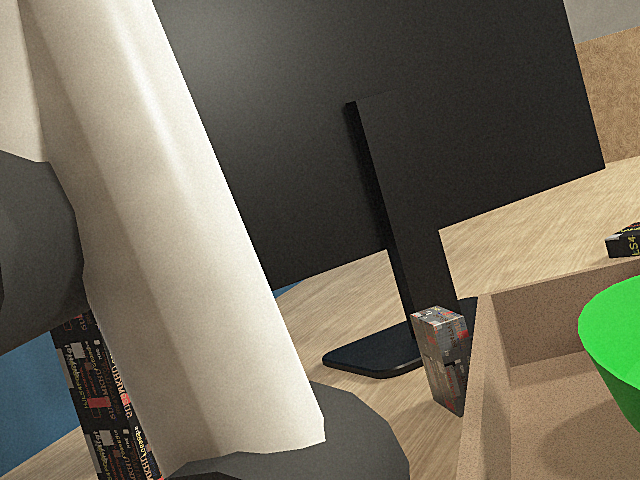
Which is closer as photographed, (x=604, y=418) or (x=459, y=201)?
(x=604, y=418)

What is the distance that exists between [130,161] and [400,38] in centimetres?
74.9

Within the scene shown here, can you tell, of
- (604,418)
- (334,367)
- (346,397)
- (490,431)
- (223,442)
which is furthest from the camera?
(334,367)

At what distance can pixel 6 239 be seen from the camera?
17.22 inches

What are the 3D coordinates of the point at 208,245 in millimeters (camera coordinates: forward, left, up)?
(488, 51, -3)

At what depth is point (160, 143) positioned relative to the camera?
48.3 centimetres

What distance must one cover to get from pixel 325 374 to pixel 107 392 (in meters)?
0.398

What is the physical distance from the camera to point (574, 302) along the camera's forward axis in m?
0.976

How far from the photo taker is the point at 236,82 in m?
1.098

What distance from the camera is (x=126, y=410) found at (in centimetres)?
81.5

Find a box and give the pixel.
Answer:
[444, 355]

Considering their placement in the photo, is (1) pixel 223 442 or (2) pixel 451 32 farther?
(2) pixel 451 32

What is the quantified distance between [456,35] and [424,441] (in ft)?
1.723

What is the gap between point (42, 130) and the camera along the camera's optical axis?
48.0 cm

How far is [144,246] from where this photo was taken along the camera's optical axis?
1.570 feet

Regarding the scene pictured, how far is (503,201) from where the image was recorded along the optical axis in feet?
4.057

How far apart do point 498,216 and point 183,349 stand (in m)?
1.505

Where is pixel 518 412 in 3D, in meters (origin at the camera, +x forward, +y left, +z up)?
(0.869, -0.162, -0.141)
